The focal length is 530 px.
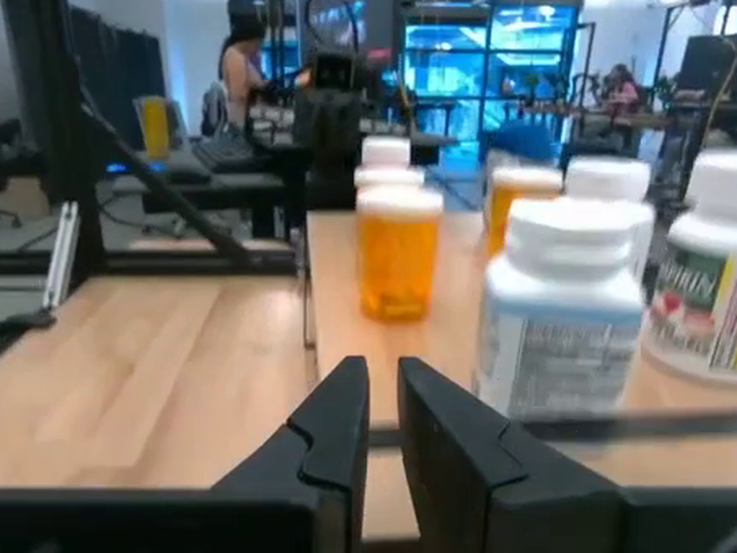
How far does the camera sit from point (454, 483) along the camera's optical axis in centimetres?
7.5

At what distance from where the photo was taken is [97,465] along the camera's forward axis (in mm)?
380

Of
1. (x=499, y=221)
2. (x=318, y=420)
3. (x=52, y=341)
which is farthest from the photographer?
(x=52, y=341)

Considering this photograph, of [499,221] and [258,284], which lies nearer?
[499,221]

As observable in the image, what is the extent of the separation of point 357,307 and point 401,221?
59 mm

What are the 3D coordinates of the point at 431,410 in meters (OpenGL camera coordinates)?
(0.010, -0.021, -0.083)

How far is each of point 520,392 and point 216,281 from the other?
0.620m

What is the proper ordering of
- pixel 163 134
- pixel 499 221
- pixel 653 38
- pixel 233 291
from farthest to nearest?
pixel 653 38
pixel 163 134
pixel 233 291
pixel 499 221

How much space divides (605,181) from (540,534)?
0.844ft

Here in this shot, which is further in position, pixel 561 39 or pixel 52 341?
pixel 561 39

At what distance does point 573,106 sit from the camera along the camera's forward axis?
4.444m

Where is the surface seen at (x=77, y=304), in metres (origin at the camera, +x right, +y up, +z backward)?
(-0.374, -0.035, -0.654)

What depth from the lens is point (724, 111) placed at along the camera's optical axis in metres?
3.699

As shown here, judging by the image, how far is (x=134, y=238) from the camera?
890 millimetres

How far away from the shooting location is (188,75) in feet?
14.210

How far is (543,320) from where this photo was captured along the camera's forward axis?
0.181 meters

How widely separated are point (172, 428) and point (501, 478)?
0.422 meters

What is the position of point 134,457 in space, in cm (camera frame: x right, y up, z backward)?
(-18.0, -13.9, -39.2)

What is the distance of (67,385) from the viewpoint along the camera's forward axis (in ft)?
1.570

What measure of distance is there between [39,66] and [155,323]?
0.357 meters

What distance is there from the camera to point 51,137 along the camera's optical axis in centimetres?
66.4

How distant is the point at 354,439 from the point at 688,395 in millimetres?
213

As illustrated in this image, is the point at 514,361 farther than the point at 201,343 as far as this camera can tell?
No
